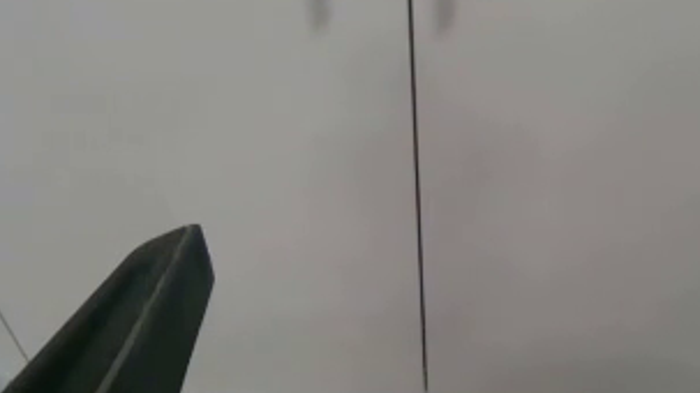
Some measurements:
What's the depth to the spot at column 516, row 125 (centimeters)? Depth: 56.2 cm.
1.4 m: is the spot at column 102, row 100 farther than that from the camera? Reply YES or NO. NO
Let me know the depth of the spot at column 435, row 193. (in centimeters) Looks like 61.1 cm.
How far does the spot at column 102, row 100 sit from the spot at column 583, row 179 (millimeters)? It comes to 367 mm.
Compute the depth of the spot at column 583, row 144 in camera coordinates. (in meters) It's about 0.565 m away.
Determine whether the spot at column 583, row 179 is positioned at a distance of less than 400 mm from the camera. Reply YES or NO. NO
